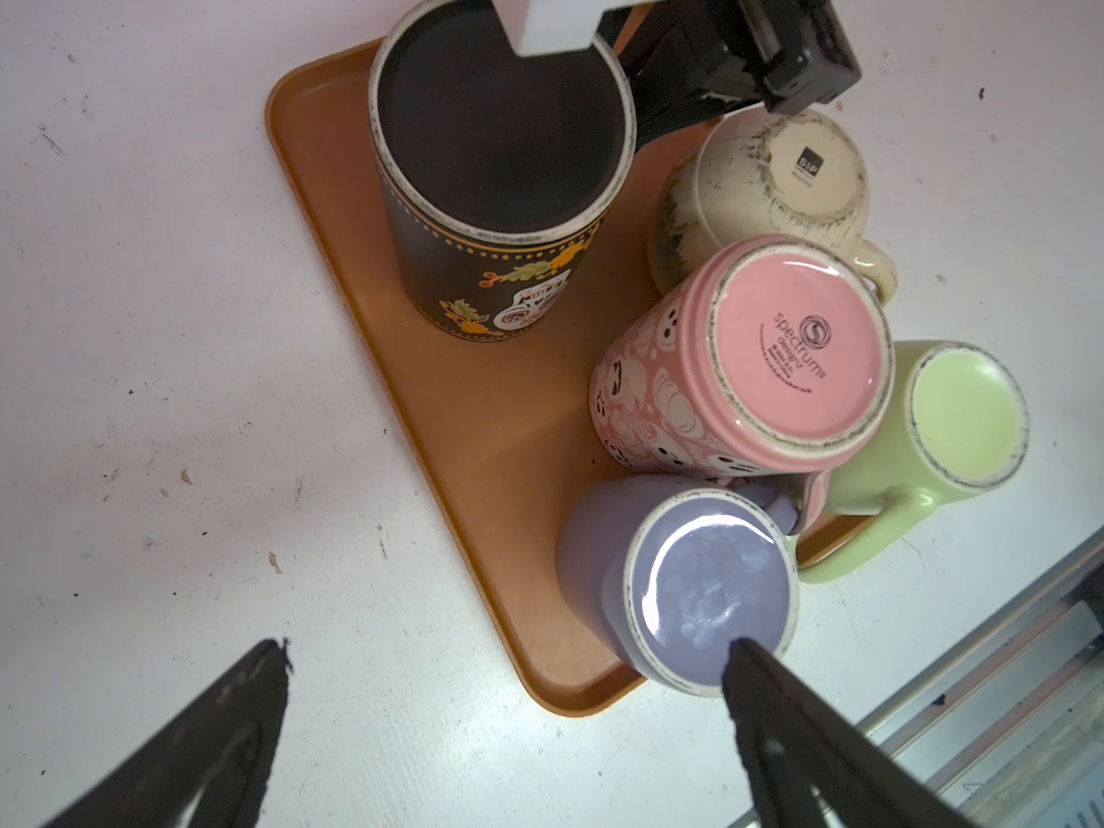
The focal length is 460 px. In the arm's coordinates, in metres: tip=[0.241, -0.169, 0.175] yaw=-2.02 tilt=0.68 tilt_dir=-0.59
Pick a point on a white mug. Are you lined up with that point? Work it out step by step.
White mug: pixel (771, 174)
Spot straight below the gripper: (466, 573)
Offset right in the picture ≈ 0.131 m
Offset up in the picture ≈ 0.170 m
Picture right, in the arm's axes = (cos(yaw), sin(yaw)) = (cos(-2.02), sin(-2.02)) = (-0.434, -0.901)
Picture up, in the arm's axes = (-sin(yaw), cos(yaw)) = (0.901, -0.434)
Move = offset right × picture right + offset up × picture up = 0.131 × (-0.434, -0.901) + 0.170 × (0.901, -0.434) = (0.096, -0.192) m
Goal = tip + move = (0.241, -0.169) + (0.096, -0.192) = (0.337, -0.361) m
Distance to move = √(0.096² + (-0.192)²) = 0.215 m
Lined up (within 0.02 m)? 0.215 ≥ 0.02, so no
